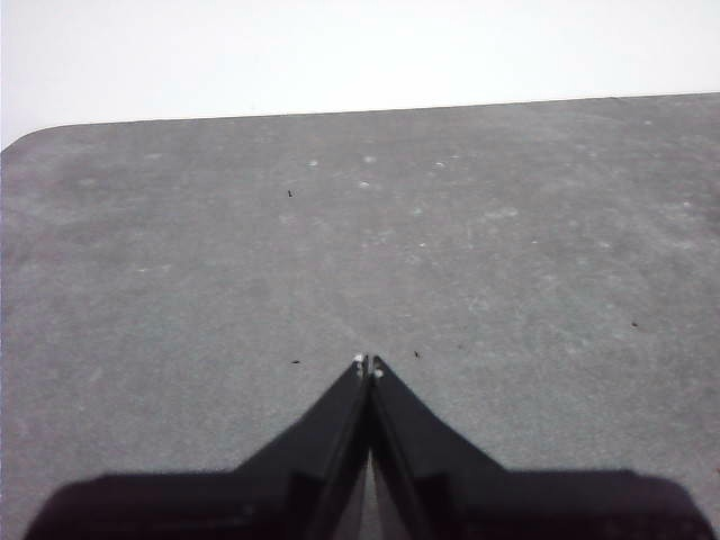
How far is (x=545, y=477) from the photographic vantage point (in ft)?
0.186

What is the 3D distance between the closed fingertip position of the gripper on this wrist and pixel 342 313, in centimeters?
21.3

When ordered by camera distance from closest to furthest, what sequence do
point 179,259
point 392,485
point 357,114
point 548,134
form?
point 392,485
point 179,259
point 548,134
point 357,114

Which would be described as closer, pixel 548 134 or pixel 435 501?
pixel 435 501

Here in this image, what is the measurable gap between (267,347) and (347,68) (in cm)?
52.1

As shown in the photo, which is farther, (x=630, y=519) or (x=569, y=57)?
(x=569, y=57)

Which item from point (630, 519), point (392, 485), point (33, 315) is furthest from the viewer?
point (33, 315)

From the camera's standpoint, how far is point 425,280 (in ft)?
1.240

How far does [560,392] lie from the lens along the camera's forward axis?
0.284 metres

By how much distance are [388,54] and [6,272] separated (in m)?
0.540

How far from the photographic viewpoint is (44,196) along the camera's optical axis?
50.6cm

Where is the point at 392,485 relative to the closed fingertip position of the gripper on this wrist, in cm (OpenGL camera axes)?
(0.4, -1.2, 4.0)

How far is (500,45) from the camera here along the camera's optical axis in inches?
28.86

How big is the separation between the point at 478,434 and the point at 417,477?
199 mm

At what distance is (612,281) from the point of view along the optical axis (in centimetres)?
37.4

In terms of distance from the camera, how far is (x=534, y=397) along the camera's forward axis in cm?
28.1

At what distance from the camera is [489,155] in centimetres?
59.3

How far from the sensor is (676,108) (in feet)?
2.441

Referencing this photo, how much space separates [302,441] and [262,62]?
69.7 centimetres

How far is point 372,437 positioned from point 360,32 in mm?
683

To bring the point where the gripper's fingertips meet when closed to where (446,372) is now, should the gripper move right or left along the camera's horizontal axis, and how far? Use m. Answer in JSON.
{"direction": "right", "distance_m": 0.045}

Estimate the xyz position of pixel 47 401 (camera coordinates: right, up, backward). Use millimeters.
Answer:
(-176, -72, -282)

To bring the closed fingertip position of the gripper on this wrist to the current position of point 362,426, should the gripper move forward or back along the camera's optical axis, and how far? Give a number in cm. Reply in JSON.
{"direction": "back", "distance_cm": 1.9}

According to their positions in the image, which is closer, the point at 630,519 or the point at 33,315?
the point at 630,519

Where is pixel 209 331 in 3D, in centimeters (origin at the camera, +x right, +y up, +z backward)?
(-10.2, -3.9, -33.0)

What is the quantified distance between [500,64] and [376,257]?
0.485 metres

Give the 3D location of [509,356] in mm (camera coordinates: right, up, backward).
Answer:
(85, -52, -309)
